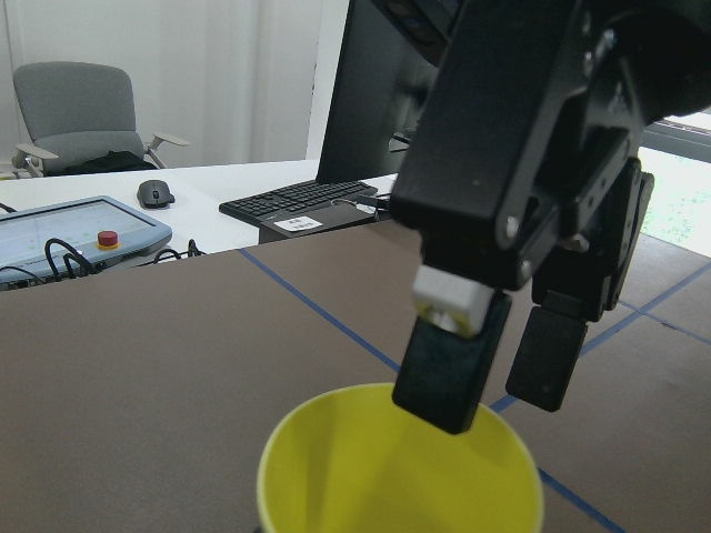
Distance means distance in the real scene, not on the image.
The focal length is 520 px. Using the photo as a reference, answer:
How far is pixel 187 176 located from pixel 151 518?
100.9cm

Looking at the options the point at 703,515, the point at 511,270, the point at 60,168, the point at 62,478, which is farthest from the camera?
the point at 60,168

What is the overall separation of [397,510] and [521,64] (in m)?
0.130

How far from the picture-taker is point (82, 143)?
1.822 metres

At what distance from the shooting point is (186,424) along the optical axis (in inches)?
15.85

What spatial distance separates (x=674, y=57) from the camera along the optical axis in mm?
146

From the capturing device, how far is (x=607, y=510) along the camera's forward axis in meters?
0.389

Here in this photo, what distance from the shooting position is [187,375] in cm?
45.3

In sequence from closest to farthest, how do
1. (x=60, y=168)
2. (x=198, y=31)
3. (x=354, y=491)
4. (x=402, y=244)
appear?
(x=354, y=491)
(x=402, y=244)
(x=60, y=168)
(x=198, y=31)

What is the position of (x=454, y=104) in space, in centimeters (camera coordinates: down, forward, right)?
(-3.5, 11.1, 2.1)

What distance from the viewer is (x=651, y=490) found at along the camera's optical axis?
413mm

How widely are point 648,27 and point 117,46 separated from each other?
2364 millimetres

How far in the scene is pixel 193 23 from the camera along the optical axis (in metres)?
2.246

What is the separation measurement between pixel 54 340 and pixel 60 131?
158.7 centimetres

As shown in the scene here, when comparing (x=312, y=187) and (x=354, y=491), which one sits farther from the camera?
(x=312, y=187)

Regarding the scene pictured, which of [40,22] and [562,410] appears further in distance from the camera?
[40,22]

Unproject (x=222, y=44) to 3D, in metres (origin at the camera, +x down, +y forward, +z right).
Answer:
(-0.980, 2.255, -0.581)

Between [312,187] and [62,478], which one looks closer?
[62,478]

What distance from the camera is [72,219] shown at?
2.793ft

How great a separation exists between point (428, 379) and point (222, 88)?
2.439 metres

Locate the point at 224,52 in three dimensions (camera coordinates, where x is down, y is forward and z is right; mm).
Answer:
(-949, 2262, -573)

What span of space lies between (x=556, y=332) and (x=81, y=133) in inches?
78.76

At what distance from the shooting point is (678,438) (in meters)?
0.479
